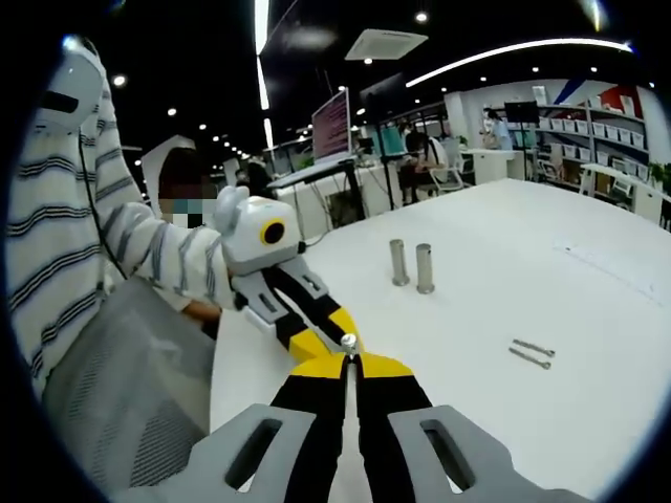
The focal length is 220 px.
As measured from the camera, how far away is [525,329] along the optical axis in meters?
0.174

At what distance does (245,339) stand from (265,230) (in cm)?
17.8

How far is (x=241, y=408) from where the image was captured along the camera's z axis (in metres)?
0.172

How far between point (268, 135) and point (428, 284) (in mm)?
5591

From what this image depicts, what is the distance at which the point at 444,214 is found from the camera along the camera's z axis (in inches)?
20.96

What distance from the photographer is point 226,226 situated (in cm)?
18.8

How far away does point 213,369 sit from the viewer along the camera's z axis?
0.227 m

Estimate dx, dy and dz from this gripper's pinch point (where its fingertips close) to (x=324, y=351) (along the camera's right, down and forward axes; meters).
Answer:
(-0.021, 0.013, 0.039)

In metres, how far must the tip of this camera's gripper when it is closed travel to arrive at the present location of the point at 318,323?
0.087

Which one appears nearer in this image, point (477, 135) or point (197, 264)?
point (197, 264)

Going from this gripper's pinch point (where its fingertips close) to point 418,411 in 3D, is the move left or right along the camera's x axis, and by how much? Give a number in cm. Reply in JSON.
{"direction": "right", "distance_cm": 1.9}

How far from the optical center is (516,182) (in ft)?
2.324

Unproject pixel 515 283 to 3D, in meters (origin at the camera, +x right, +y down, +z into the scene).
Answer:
(0.234, 0.037, 0.241)

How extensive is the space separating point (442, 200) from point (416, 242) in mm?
310

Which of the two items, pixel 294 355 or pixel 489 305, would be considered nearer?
pixel 294 355

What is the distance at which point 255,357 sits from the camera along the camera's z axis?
0.786 ft

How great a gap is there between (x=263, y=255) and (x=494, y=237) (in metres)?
0.405

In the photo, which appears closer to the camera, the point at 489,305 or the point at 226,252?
the point at 226,252

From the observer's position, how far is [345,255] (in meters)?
0.446

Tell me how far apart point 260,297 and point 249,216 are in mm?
74

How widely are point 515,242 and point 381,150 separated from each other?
166.6 centimetres

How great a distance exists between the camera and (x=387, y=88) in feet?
4.809

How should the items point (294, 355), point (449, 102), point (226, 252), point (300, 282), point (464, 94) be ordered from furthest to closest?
point (449, 102), point (464, 94), point (300, 282), point (226, 252), point (294, 355)

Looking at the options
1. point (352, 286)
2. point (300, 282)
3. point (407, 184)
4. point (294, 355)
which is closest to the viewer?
point (294, 355)

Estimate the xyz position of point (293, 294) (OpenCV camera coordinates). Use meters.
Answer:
(-0.055, 0.040, 0.225)

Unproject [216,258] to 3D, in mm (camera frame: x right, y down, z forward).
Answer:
(-158, 2, 240)

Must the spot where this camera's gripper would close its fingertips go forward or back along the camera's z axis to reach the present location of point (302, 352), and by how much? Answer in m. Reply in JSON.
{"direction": "forward", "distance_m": 0.039}
